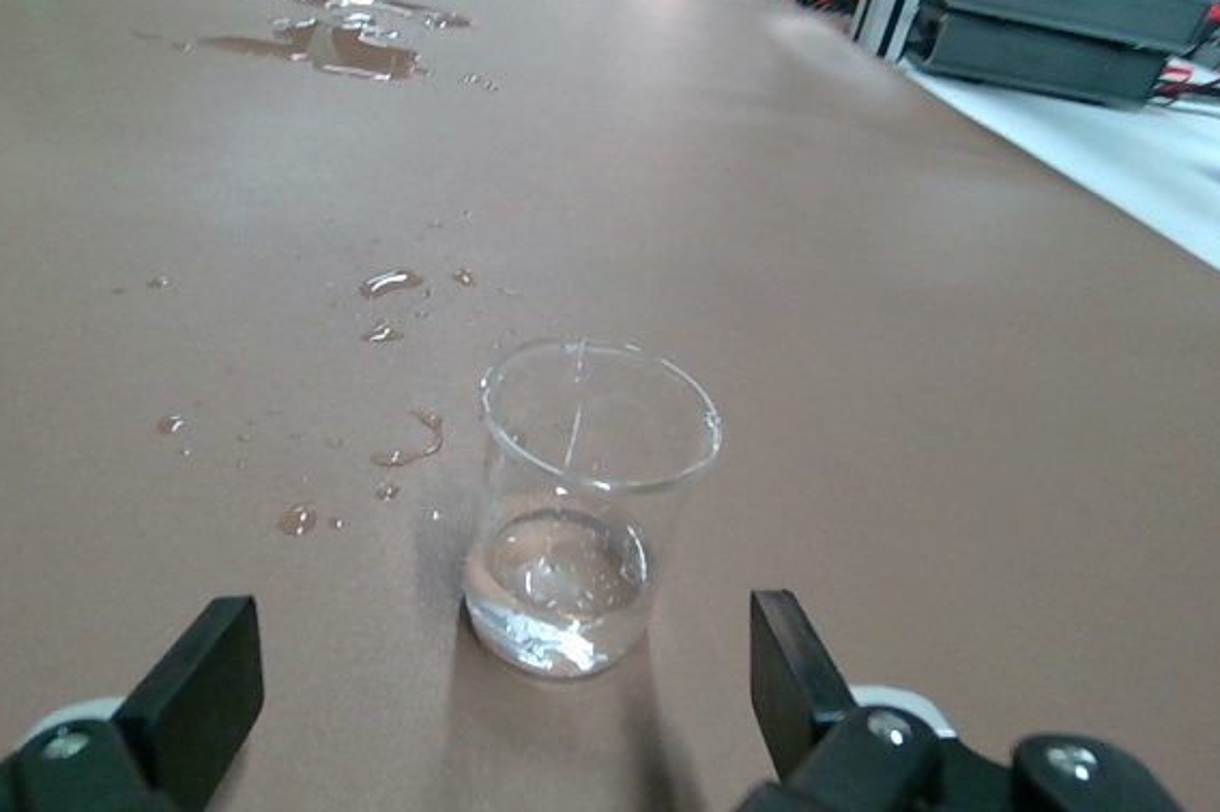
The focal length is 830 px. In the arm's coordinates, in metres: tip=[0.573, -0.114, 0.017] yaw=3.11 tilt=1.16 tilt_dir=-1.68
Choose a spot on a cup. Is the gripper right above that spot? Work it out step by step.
Cup: at (505, 651)
Going straight down, the gripper lands at: (487, 701)
Offset right in the image ≈ 0.003 m
Offset up in the image ≈ 0.011 m
Image right, in the arm's axes = (cos(yaw), sin(yaw)) = (cos(3.11), sin(3.11)) = (-1.000, 0.032)
Image up, in the arm's axes = (-sin(yaw), cos(yaw)) = (-0.032, -1.000)
Move = offset right × image right + offset up × image up = 0.003 × (-1.000, 0.032) + 0.011 × (-0.032, -1.000) = (-0.003, -0.011) m
Goal = tip + move = (0.573, -0.114) + (-0.003, -0.011) = (0.570, -0.125) m
Distance to move = √((-0.003)² + (-0.011)²) = 0.011 m
Lined up (within 0.02 m)? 0.011 < 0.02, so yes
